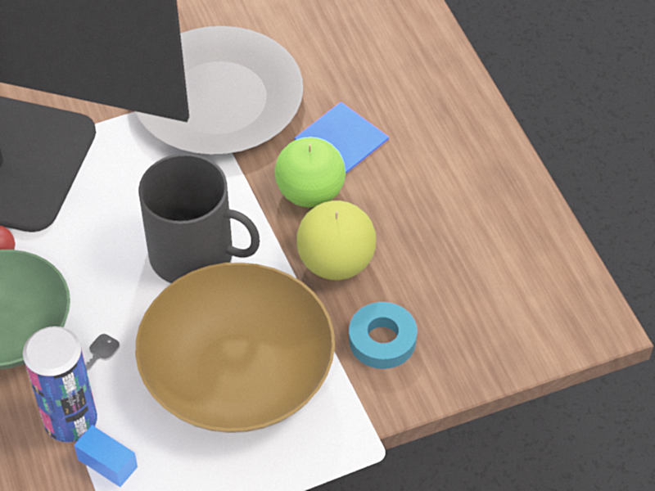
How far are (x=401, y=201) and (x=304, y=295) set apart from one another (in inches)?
7.50

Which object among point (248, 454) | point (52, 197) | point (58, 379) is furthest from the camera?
point (52, 197)

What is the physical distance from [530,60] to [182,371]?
142.8 centimetres

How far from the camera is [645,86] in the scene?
2.74m

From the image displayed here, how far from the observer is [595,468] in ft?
7.48

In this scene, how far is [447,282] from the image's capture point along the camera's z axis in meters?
1.60

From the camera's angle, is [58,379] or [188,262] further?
[188,262]

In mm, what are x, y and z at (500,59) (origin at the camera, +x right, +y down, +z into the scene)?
(317, -341, 2775)

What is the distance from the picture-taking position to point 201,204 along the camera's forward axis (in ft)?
5.32

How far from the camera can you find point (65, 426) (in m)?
1.46

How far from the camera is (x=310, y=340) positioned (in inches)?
60.29

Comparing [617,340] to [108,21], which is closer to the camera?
[108,21]

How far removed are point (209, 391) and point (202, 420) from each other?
0.146 feet

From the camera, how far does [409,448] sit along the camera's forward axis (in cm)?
230.1

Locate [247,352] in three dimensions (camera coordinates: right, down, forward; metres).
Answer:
(-0.081, 0.109, 1.543)

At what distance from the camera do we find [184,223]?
1.51 metres

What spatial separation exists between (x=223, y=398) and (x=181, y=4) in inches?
22.02

